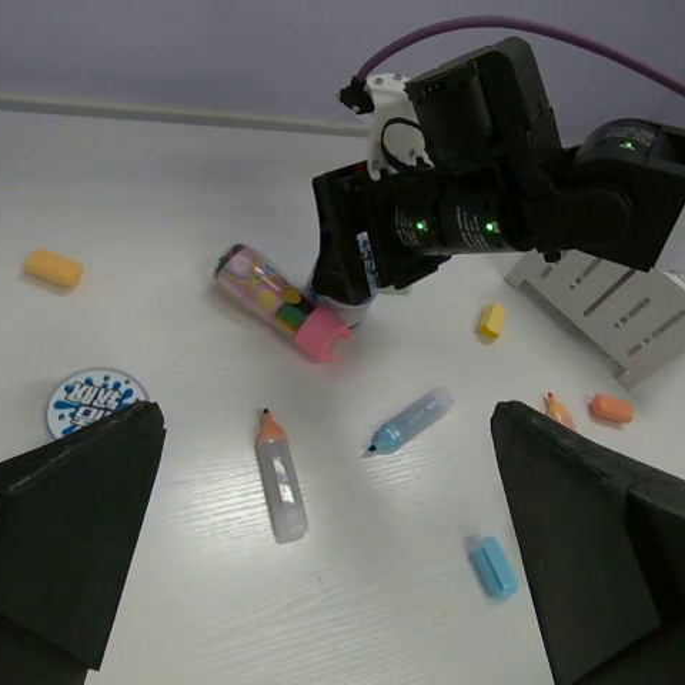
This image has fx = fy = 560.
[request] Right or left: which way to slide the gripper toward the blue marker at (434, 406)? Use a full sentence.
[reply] With respect to the fingers, the blue marker at (434, 406) is located on the right.
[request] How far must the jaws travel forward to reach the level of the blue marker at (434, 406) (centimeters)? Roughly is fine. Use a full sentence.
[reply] Along where the gripper points, the separation between its tips and the blue marker at (434, 406) is 20 cm.
